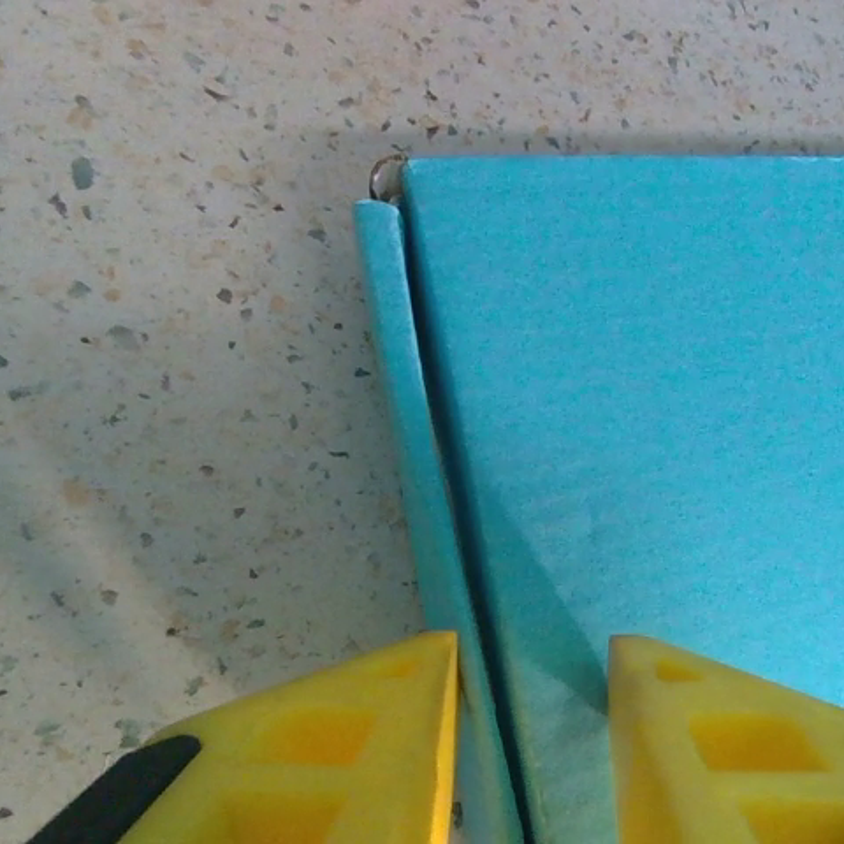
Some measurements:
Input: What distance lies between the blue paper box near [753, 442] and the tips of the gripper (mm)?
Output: 57 millimetres
